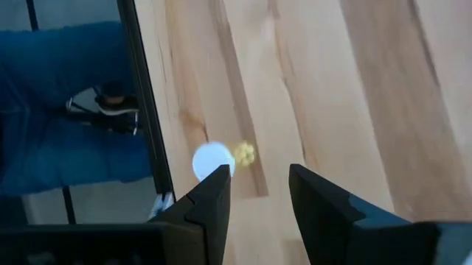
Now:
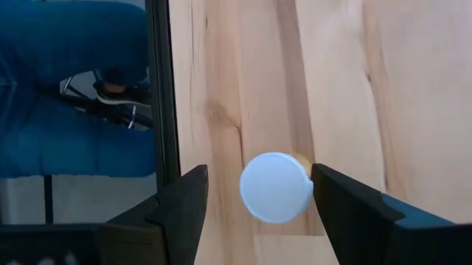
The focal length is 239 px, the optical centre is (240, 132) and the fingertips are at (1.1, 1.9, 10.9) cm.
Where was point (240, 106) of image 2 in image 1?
[202, 111]
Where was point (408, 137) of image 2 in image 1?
[314, 122]
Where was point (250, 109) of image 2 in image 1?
[209, 113]
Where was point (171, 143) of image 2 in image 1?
[159, 145]
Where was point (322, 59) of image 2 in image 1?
[253, 74]
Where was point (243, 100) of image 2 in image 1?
[204, 107]
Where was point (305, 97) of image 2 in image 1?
[246, 101]
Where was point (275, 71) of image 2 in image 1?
[223, 85]
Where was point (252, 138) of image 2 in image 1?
[213, 133]
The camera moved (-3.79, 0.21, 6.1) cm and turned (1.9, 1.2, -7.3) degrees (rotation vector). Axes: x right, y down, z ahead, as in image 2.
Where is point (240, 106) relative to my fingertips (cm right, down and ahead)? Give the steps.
Same point in image 1: (202, 111)
Lens distortion: small
With the camera's turn undone = (202, 111) rotated by (-1.9, -1.2, 7.3) degrees = (199, 114)
Parallax in x = 199 - 240 = -41 px
Pixels from centre = 199 - 240 = -41 px
Depth = (focal length * move right - pixels from centre * move ahead) / parallax = (239 * (-3.79) - (-41) * 6.1) / (-41) = (-905.81 - (-250.1)) / (-41) = -655.71 / (-41) = 16.0 cm
Right of the camera = (x - centre x) * depth / focal length = (240 - 240) * 16.0 / 239 = 0.0 cm
Down from the camera = (y - centre y) * depth / focal length = (106 - 132) * 16.0 / 239 = -1.7 cm
From the fingertips = (right, down, depth) - fingertips = (0.0, -1.7, 16.0) - (1.1, 1.9, 10.9) = (-1.1, -3.6, 5.1) cm
Between the fingers? no
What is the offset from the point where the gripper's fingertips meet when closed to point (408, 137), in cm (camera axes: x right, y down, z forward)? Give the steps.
Same point in image 1: (314, 122)
Lens distortion: small
With the camera's turn undone = (314, 122) rotated by (-1.9, -1.2, 7.3) degrees = (309, 139)
Parallax in x = 309 - 408 = -99 px
Pixels from centre = 309 - 240 = 69 px
Depth = (focal length * move right - pixels from centre * move ahead) / parallax = (239 * (-3.79) - 69 * 6.1) / (-99) = (-905.81 - 420.9) / (-99) = -1326.71 / (-99) = 13.4 cm
Right of the camera = (x - centre x) * depth / focal length = (408 - 240) * 13.4 / 239 = 9.4 cm
Down from the camera = (y - centre y) * depth / focal length = (137 - 132) * 13.4 / 239 = 0.3 cm
From the fingertips = (right, down, depth) - fingertips = (9.4, 0.3, 13.4) - (1.1, 1.9, 10.9) = (8.3, -1.6, 2.5) cm
Between the fingers? no
